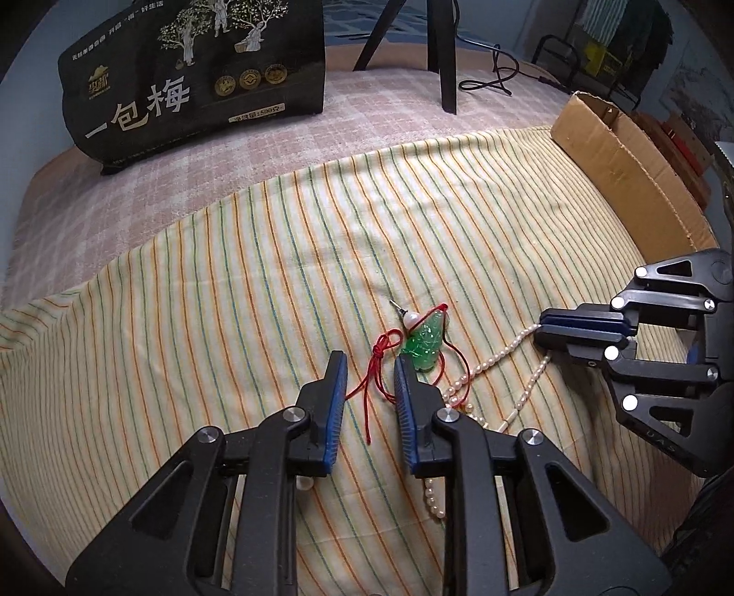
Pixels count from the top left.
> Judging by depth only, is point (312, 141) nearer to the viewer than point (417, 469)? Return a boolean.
False
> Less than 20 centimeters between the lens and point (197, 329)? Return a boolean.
True
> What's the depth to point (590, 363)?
10.7 centimeters.
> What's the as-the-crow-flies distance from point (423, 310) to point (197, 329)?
11.2 centimeters.
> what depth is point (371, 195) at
16.2 centimeters.
